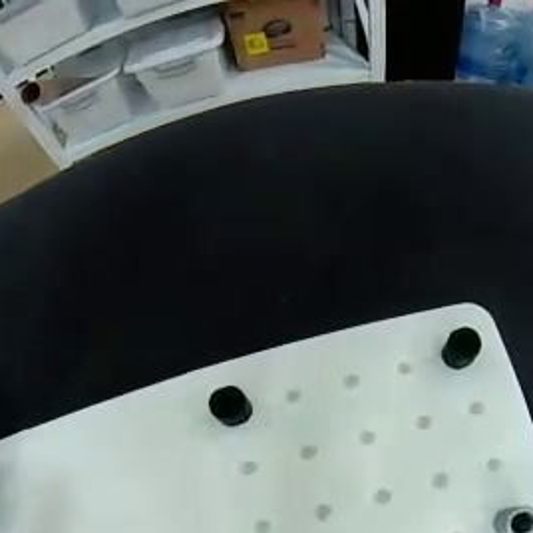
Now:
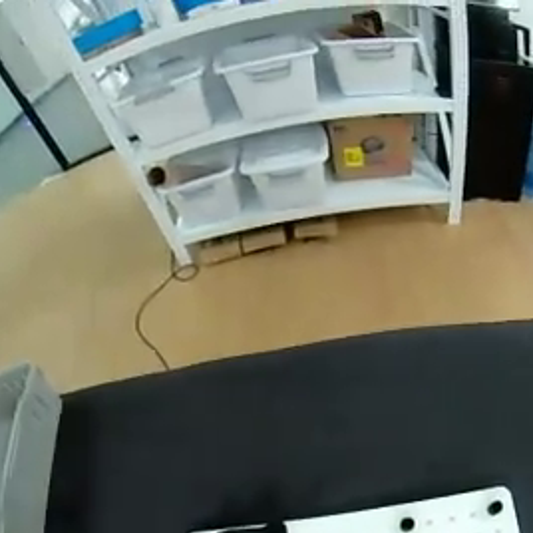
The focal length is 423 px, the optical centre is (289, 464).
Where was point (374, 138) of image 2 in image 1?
[279, 20]
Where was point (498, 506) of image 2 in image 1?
[468, 343]
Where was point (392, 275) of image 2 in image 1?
hidden
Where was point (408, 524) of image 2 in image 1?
[234, 402]
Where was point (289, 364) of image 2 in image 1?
[60, 184]
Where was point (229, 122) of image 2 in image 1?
[108, 22]
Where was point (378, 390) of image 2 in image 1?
[193, 174]
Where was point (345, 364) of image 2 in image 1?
[141, 156]
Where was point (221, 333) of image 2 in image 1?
hidden
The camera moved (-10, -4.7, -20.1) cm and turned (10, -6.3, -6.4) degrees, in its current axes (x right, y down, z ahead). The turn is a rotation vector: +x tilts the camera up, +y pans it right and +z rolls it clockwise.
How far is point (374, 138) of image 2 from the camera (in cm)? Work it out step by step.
In image 1: (279, 20)
Lens distortion: too large to triangulate
Depth ≈ 118.7 cm
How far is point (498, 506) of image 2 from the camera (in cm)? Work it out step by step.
In image 1: (468, 343)
Lens distortion: too large to triangulate
Depth ≈ 32.3 cm
